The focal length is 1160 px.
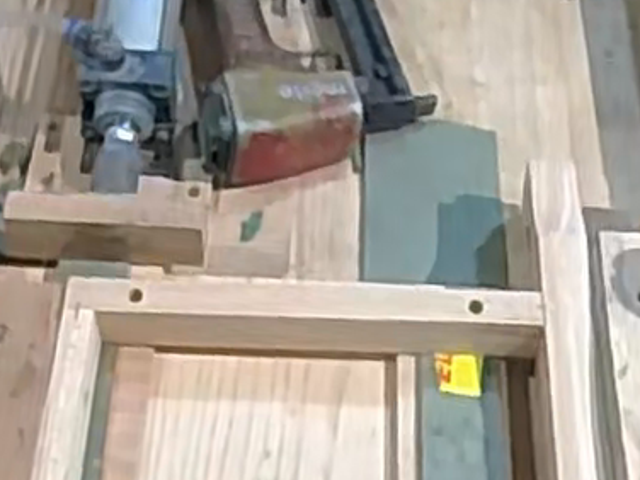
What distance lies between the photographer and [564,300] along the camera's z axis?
65.8 cm

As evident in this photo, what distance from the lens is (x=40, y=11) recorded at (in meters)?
0.83

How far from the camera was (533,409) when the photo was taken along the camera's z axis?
688 millimetres

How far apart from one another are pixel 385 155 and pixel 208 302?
19.0 centimetres

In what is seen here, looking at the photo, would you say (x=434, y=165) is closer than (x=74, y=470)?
No

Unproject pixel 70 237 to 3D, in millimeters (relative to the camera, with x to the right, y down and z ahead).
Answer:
(-148, -2, 689)

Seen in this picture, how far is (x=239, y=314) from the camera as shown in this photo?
670mm

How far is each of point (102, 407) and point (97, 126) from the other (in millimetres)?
182

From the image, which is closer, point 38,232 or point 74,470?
point 74,470

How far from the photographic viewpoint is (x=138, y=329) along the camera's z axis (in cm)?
68.6

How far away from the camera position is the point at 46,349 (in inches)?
24.88

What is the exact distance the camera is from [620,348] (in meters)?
0.64

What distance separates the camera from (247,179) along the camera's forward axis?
74.5 centimetres

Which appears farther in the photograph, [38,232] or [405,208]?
[405,208]

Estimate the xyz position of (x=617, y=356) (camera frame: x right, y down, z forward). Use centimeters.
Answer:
(16.2, 6.3, 64.2)

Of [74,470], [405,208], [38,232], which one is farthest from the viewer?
[405,208]

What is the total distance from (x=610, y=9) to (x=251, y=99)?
31.5cm

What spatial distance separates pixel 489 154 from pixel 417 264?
101mm

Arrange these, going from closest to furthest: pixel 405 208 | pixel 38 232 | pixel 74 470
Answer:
pixel 74 470
pixel 38 232
pixel 405 208

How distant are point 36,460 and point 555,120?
42.6 centimetres

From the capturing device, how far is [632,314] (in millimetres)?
653

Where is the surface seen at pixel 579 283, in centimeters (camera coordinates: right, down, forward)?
(14.8, 2.4, 66.5)

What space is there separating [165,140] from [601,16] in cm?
35.0
